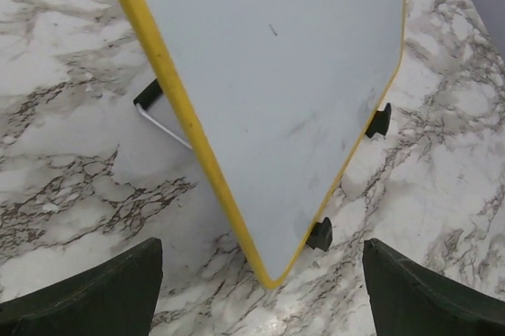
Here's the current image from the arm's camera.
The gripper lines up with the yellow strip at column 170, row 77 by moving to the left.
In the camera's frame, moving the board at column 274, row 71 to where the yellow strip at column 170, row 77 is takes 1 inch to the left, 1 inch down and 2 inches back.
